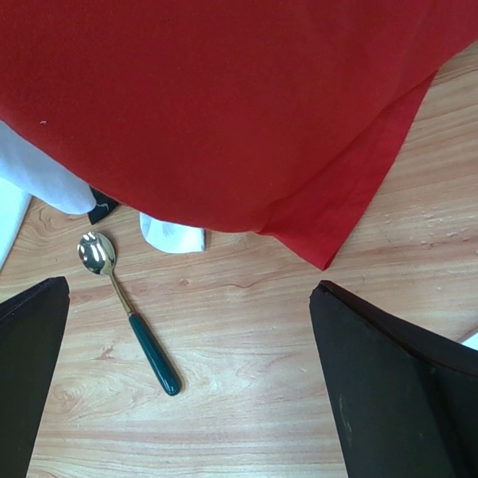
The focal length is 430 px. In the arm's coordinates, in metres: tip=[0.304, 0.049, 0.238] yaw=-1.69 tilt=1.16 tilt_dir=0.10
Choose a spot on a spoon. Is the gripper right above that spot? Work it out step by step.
Spoon: at (128, 311)
Where the gripper would land: (314, 314)
Error right in the picture ≈ -0.177 m
Error up in the picture ≈ 0.008 m
Picture right, in the arm's axes = (cos(yaw), sin(yaw)) = (cos(-1.69), sin(-1.69)) = (-0.119, -0.993)
Picture up, in the arm's axes = (-sin(yaw), cos(yaw)) = (0.993, -0.119)
Move = error right · picture right + error up · picture up = -0.177 · (-0.119, -0.993) + 0.008 · (0.993, -0.119) = (0.029, 0.175) m
Target = tip + move = (0.304, 0.049) + (0.029, 0.175) = (0.333, 0.224) m
Length of the move = √(0.029² + 0.175²) = 0.177 m
Lined up (within 0.02 m)? 0.177 ≥ 0.02, so no
